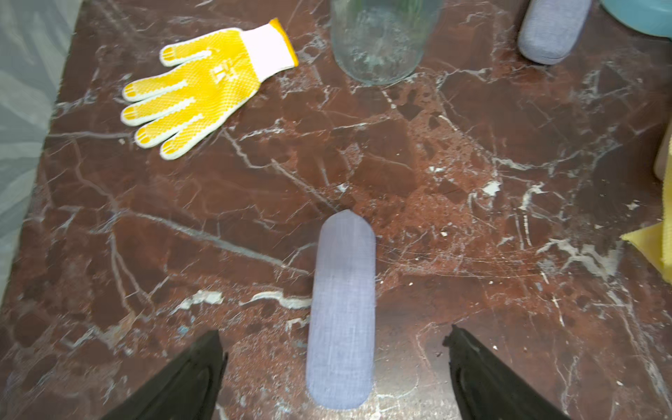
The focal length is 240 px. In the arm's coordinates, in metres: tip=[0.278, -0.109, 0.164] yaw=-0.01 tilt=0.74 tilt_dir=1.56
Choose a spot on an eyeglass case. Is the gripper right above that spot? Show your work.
Eyeglass case: pixel (341, 308)
Spot straight below the gripper: (334, 307)
Offset right in the picture ≈ 0.006 m
Offset up in the picture ≈ -0.002 m
Picture right, in the arm's axes = (cos(yaw), sin(yaw)) = (cos(-0.01), sin(-0.01)) = (1.000, -0.010)
Picture up, in the arm's axes = (-sin(yaw), cos(yaw)) = (0.010, 1.000)
Move = offset right × picture right + offset up × picture up = 0.006 × (1.000, -0.010) + (-0.002) × (0.010, 1.000) = (0.006, -0.002) m
New position = tip + move = (0.278, -0.109) + (0.006, -0.002) = (0.284, -0.111) m
Distance to move = √(0.006² + (-0.002)²) = 0.006 m
Lined up (within 0.02 m)? 0.006 < 0.02, so yes
